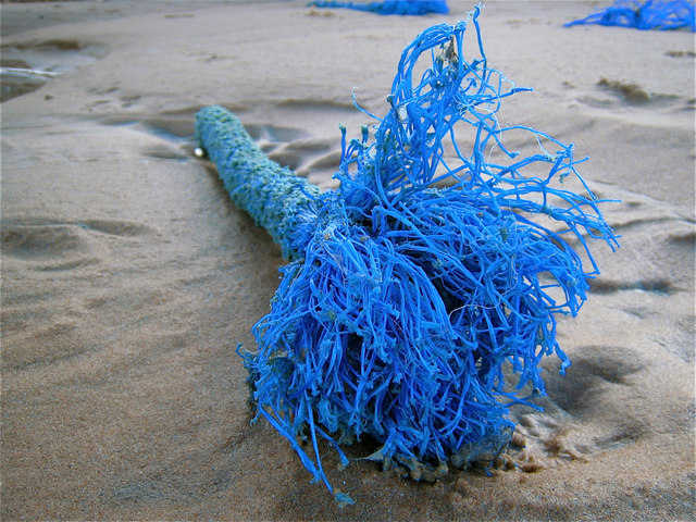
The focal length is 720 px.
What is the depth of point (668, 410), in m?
0.568
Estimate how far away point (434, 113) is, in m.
0.515
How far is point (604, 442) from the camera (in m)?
0.563
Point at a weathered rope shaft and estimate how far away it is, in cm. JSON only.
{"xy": [257, 178], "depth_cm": 76.1}
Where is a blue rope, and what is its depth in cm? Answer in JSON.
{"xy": [414, 270], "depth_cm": 51.3}
